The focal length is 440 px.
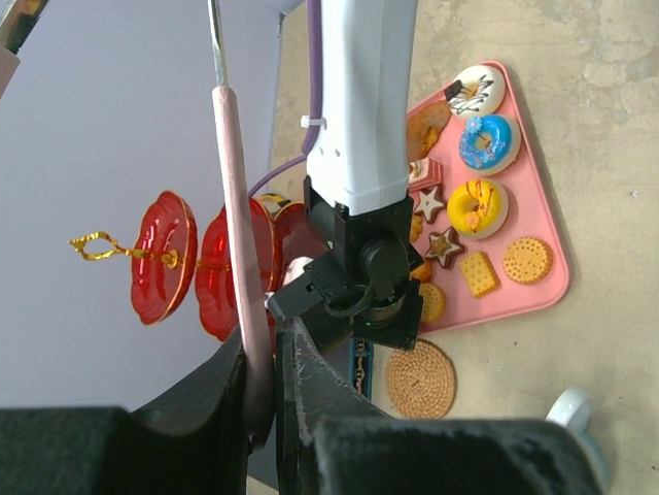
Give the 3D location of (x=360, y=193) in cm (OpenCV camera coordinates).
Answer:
(2.0, -3.6, 29.8)

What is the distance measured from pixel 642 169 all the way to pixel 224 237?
0.475 meters

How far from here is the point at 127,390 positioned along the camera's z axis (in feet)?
2.303

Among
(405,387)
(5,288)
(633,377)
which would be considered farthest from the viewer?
(5,288)

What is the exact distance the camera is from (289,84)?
891 mm

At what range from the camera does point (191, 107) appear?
2.706 ft

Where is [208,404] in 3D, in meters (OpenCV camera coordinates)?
(-0.021, 0.028, 0.076)

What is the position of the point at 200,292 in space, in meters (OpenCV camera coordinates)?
(-0.183, 0.063, 0.611)

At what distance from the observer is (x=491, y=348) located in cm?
49.3

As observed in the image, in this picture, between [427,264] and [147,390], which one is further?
[147,390]

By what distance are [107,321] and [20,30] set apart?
2.152ft

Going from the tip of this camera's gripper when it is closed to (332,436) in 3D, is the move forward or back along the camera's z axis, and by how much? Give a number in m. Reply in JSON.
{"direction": "back", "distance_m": 0.115}

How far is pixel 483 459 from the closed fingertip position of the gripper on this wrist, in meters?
0.119

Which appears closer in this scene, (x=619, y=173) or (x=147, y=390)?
(x=619, y=173)

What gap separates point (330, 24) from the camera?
256 millimetres

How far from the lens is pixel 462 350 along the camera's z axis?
1.700ft

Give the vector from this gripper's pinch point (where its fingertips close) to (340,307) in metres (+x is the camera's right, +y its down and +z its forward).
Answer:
(0.027, 0.022, 0.212)

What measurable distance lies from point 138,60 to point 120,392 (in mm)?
574

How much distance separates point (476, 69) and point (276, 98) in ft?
1.717

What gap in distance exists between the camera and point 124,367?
2.304ft

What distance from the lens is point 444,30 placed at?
62.0 cm

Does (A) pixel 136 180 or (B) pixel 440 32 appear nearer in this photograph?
(B) pixel 440 32

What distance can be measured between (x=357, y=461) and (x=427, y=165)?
0.560 m

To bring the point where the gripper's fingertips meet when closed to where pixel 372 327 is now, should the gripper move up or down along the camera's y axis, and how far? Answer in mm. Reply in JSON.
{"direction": "down", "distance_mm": 54}

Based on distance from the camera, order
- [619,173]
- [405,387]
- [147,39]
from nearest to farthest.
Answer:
[619,173], [405,387], [147,39]

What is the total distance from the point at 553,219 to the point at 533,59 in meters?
0.189

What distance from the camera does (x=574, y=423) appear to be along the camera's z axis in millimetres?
365
